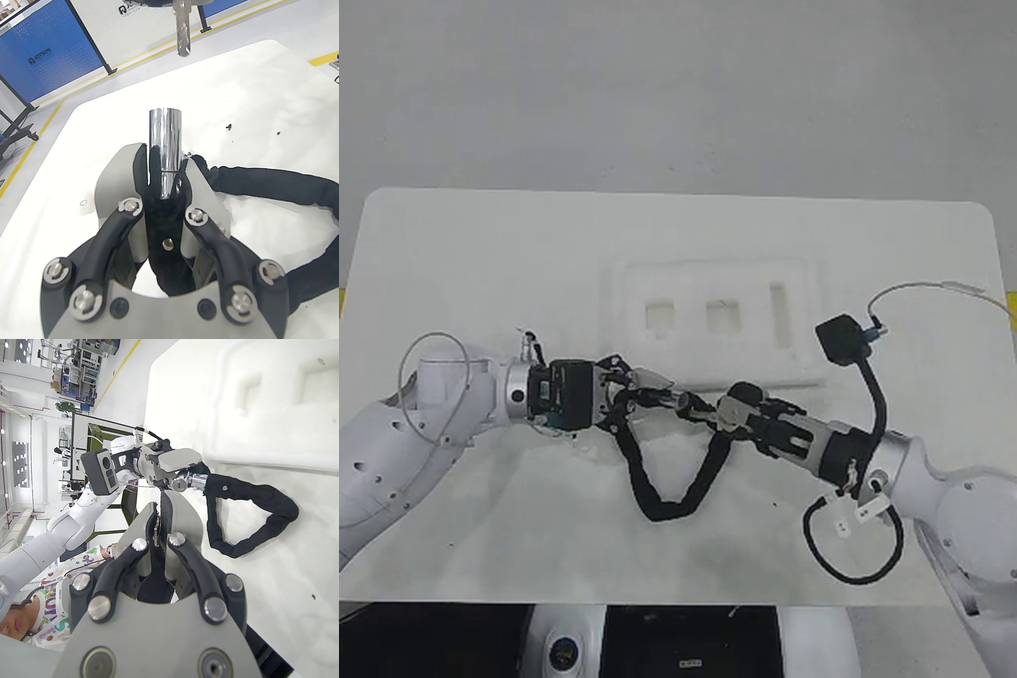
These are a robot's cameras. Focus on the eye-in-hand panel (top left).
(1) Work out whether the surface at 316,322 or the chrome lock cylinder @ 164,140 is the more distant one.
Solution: The surface at 316,322
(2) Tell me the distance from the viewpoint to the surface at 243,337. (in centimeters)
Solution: Approximately 5.5 cm
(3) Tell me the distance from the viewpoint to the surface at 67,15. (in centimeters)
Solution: Approximately 239.3 cm
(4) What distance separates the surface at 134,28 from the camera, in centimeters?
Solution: Approximately 256.1 cm
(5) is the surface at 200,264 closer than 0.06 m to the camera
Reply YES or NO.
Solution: NO
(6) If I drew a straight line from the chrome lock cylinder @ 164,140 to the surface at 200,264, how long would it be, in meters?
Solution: Approximately 0.070 m
